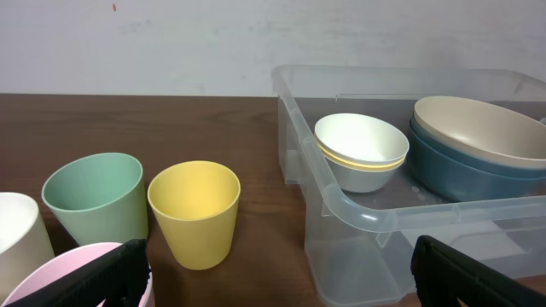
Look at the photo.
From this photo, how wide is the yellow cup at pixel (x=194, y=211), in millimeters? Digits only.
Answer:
68
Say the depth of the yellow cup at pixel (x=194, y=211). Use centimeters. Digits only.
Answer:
28.3
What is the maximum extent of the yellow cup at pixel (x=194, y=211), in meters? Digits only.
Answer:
0.101
